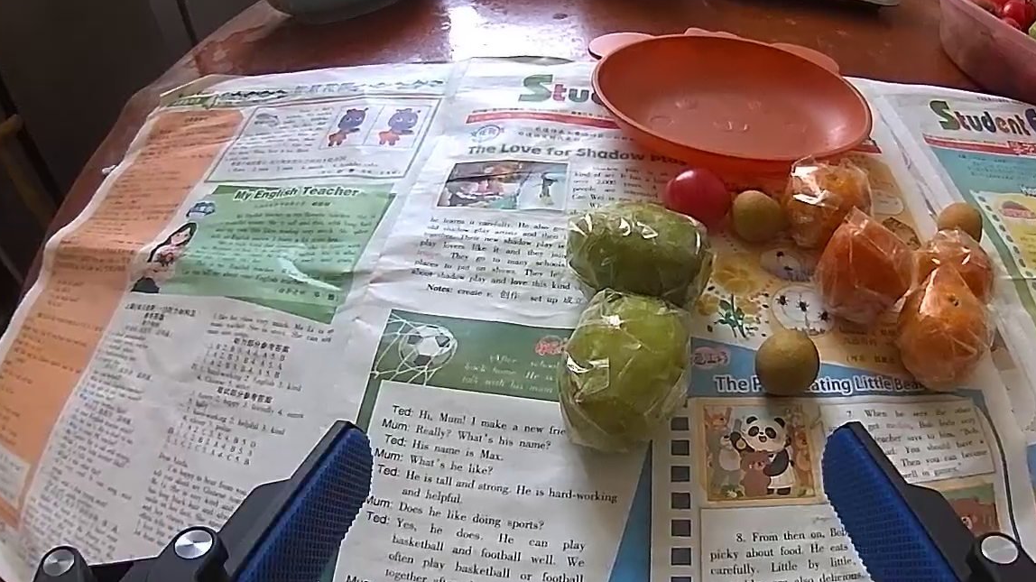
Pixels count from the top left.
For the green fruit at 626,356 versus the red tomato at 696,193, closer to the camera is the green fruit.
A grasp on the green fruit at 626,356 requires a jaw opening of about 3.7 cm.
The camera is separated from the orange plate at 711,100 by 31.0 cm.
